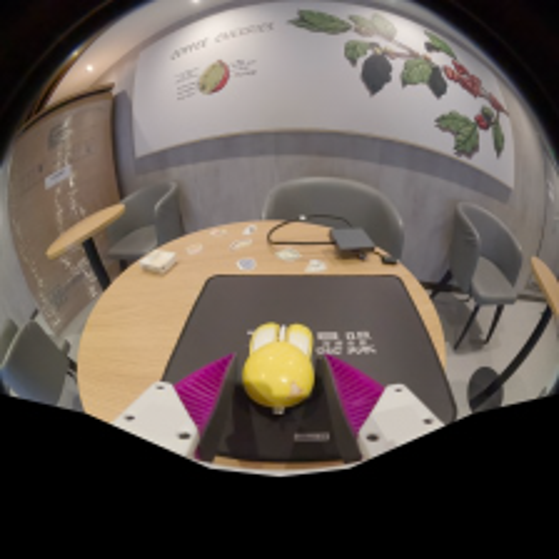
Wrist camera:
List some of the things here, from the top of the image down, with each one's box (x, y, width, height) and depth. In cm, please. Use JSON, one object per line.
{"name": "gray chair", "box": [262, 177, 142, 83], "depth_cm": 101.0}
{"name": "gray chair", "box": [107, 182, 78, 83], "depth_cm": 161.0}
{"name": "round wooden table", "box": [77, 222, 367, 200], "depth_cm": 23.0}
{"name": "sticker", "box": [275, 247, 27, 15], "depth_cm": 38.4}
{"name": "small white box", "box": [140, 250, 37, 25], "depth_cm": 35.8}
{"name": "sticker", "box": [237, 257, 20, 15], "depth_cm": 36.9}
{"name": "sticker", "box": [304, 260, 23, 12], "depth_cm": 35.6}
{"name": "black mat", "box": [162, 275, 295, 187], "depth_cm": 24.5}

